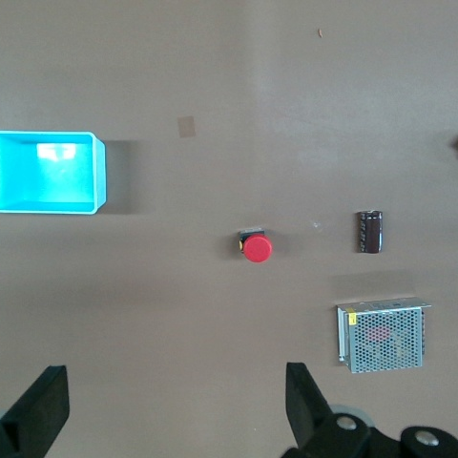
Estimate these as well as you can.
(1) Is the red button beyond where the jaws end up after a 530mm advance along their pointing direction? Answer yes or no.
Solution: no
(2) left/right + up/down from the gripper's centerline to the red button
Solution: right: 85mm, up: 16mm
